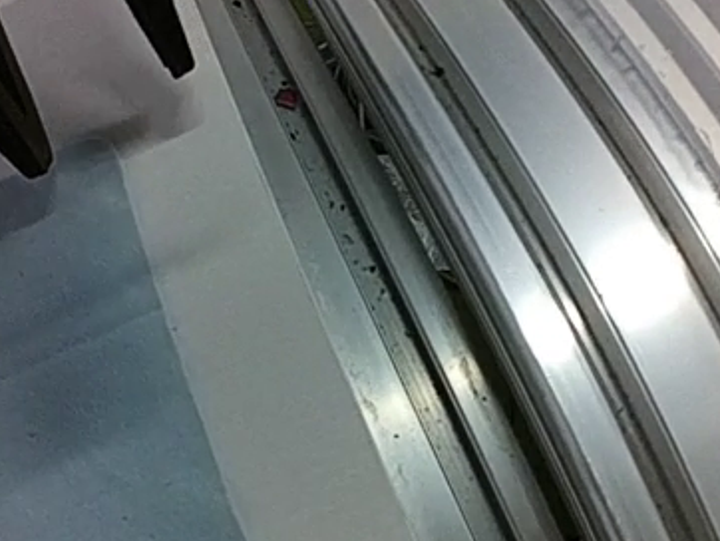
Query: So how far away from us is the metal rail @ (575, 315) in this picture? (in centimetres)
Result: The depth is 13.4 cm.
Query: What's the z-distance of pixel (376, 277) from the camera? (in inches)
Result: It's about 6.1 in away.
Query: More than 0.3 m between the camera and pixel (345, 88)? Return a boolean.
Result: false
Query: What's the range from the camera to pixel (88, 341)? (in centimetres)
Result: Somewhere near 15.1 cm.
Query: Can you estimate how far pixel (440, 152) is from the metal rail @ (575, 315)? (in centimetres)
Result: 4.6 cm
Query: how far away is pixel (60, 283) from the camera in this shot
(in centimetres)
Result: That's 15.6 cm.
